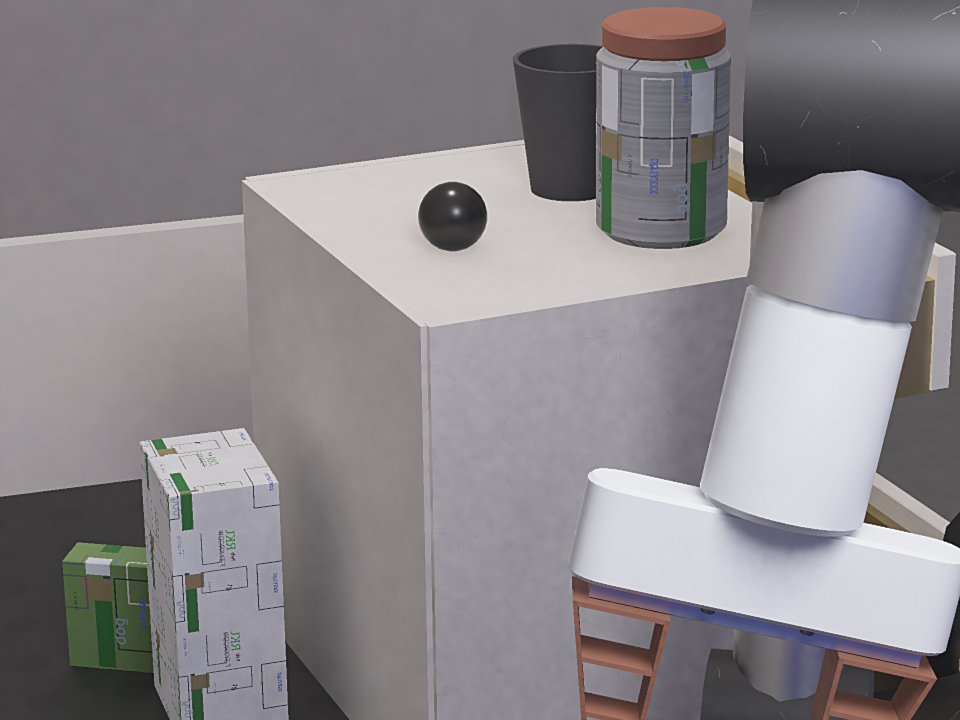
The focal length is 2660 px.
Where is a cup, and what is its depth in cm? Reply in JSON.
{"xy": [559, 119], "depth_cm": 158.6}
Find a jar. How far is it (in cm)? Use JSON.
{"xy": [662, 127], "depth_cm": 149.2}
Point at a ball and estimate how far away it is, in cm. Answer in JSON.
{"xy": [452, 216], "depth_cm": 150.0}
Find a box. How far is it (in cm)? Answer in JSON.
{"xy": [214, 577], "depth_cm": 155.8}
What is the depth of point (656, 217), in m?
1.511
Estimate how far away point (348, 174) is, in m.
1.668
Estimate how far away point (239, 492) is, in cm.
154.4
